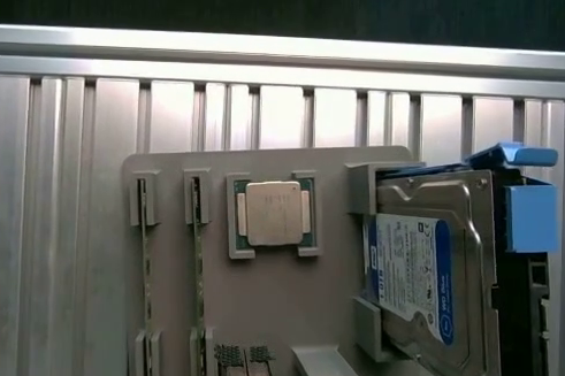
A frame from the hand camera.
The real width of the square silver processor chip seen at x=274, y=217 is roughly 3.8 centimetres.
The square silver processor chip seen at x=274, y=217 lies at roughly 30.7 centimetres from the camera.
